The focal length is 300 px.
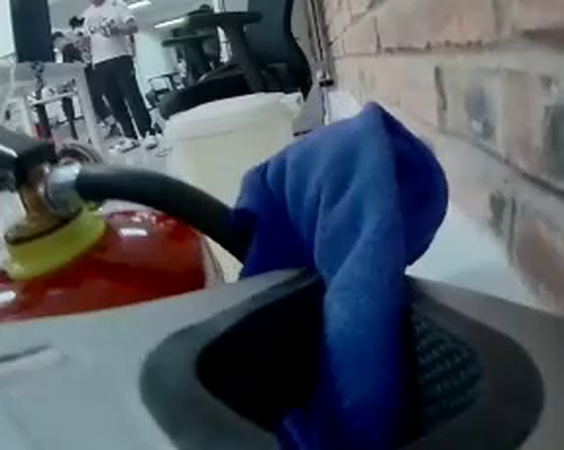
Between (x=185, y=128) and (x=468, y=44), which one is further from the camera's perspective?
(x=185, y=128)

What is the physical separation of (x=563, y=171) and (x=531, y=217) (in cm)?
3.5

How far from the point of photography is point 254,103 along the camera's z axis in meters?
0.60

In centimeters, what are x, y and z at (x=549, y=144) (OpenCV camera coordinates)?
(10.4, -2.4, 8.4)

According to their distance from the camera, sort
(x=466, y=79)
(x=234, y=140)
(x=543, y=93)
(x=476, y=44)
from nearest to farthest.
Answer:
(x=543, y=93), (x=476, y=44), (x=466, y=79), (x=234, y=140)

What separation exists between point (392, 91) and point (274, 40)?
2.744 feet

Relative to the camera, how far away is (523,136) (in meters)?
0.10

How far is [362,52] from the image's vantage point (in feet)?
1.32

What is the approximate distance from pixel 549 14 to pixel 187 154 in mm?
666

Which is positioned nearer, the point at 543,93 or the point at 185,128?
the point at 543,93

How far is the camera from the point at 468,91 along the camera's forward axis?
133mm

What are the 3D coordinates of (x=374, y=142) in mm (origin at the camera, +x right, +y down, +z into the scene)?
(29, -26, 89)

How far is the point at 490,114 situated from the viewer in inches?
4.74

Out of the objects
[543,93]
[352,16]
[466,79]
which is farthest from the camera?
[352,16]

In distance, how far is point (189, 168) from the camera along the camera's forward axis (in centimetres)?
66.3

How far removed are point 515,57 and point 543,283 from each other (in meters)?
0.11

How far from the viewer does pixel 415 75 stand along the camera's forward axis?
0.21 m

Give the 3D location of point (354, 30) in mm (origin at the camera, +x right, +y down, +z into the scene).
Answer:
(119, -335, 429)

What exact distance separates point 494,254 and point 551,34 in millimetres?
131

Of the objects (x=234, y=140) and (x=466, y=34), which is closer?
(x=466, y=34)

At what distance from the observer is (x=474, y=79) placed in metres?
0.12

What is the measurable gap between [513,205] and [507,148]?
0.03m

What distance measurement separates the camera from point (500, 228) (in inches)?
5.67
